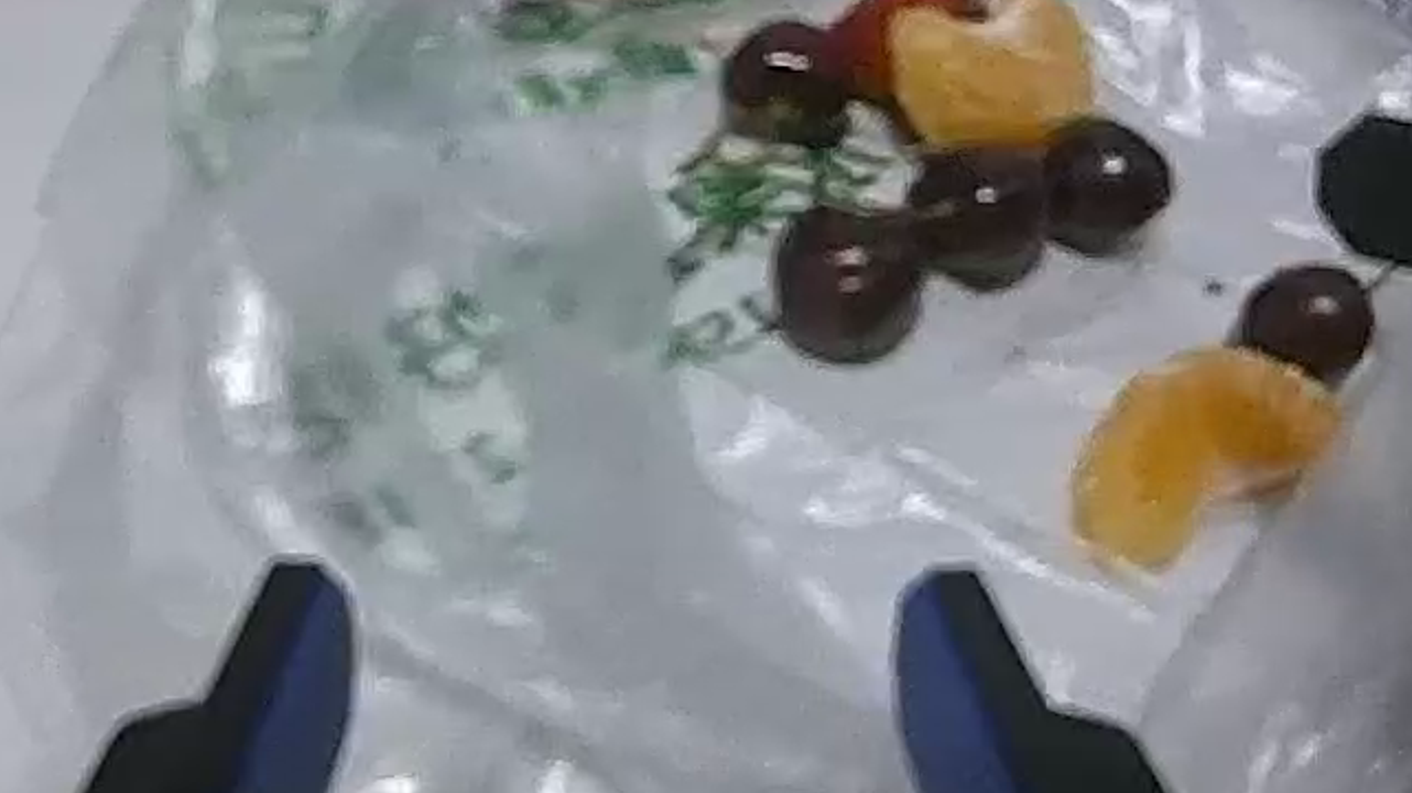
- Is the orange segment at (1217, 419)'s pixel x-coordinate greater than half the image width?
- Yes
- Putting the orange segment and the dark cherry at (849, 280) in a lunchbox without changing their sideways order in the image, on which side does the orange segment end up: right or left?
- Right
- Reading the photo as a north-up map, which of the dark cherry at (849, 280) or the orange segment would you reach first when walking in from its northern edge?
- The dark cherry
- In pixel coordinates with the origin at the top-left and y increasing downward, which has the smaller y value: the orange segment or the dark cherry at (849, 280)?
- The dark cherry
